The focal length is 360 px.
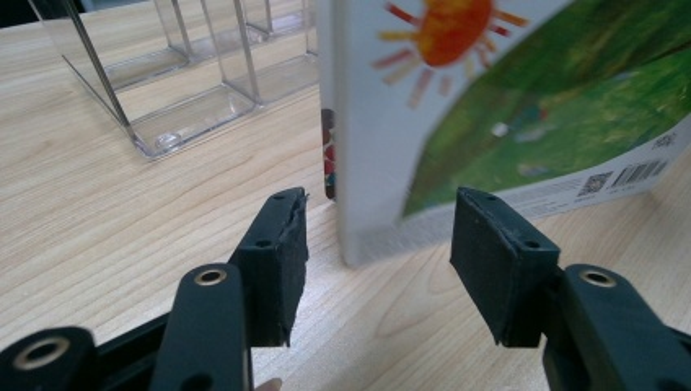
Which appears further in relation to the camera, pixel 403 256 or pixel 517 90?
pixel 403 256

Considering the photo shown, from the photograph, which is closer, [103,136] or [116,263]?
[116,263]

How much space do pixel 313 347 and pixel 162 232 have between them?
3.80 inches

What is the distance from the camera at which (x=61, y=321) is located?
14.2 centimetres

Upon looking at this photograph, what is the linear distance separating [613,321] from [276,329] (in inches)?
2.37

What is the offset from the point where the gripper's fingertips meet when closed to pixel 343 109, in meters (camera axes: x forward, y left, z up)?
(0.000, 0.010, 0.035)

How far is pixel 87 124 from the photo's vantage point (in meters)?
0.238

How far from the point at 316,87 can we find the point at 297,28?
122 mm

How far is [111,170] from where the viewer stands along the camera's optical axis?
206 millimetres

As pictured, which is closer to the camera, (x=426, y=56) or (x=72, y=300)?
(x=426, y=56)

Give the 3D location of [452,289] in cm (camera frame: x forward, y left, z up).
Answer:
(15.5, -4.7, -4.1)

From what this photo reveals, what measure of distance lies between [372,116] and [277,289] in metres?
0.068

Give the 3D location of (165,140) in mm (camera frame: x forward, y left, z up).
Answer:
(221, 113, 34)

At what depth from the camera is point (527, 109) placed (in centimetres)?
13.5

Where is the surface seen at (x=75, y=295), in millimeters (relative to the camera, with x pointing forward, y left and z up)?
(150, 116, -43)

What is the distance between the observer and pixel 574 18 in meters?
0.114

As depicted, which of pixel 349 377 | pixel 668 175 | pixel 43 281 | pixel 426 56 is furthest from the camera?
pixel 668 175

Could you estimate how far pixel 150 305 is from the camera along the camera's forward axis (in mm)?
148

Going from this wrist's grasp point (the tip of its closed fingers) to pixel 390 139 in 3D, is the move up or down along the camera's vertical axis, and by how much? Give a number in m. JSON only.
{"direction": "up", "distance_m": 0.027}

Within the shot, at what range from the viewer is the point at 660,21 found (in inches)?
4.86

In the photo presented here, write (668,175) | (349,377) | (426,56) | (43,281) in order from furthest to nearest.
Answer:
(668,175)
(43,281)
(349,377)
(426,56)

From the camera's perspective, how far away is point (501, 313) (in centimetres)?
7.5

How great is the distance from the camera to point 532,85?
12.8 cm

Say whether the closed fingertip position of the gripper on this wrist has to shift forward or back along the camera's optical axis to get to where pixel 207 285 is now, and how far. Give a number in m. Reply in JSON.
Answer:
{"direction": "back", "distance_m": 0.050}

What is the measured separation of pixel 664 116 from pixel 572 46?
0.252ft

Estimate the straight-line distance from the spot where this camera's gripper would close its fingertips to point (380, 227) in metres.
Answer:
0.040

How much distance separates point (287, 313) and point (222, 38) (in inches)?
8.22
